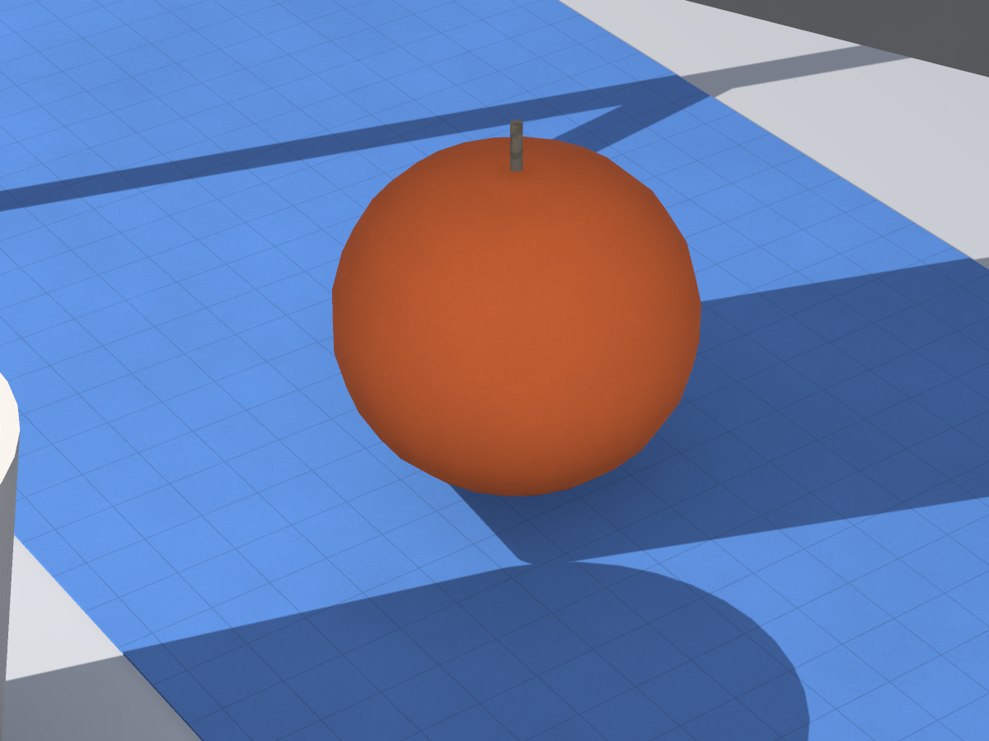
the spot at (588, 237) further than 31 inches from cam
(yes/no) no
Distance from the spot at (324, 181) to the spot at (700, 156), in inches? approx. 3.6 inches
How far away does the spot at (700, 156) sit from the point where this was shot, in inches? approx. 26.2 inches
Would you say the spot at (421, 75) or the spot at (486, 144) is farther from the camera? the spot at (421, 75)
